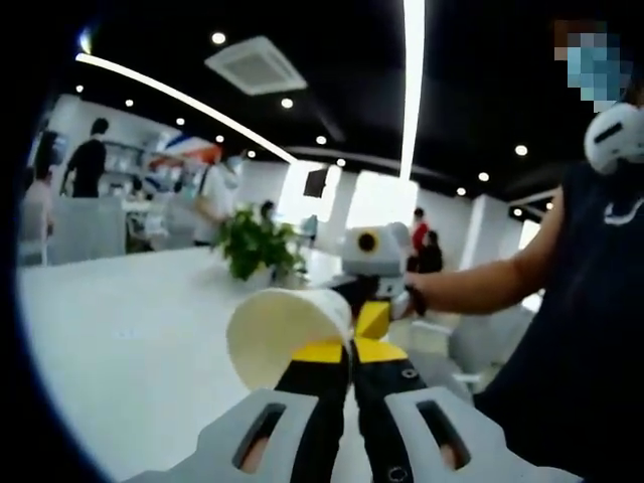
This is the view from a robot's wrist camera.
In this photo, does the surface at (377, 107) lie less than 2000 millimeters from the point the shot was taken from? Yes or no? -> No
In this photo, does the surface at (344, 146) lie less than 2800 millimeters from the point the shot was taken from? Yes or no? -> No
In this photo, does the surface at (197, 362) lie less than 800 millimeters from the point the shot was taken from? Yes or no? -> Yes
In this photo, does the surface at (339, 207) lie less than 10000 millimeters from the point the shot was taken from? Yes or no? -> Yes
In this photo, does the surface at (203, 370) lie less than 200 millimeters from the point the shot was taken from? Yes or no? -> No
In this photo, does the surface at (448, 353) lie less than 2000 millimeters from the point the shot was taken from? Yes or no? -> Yes
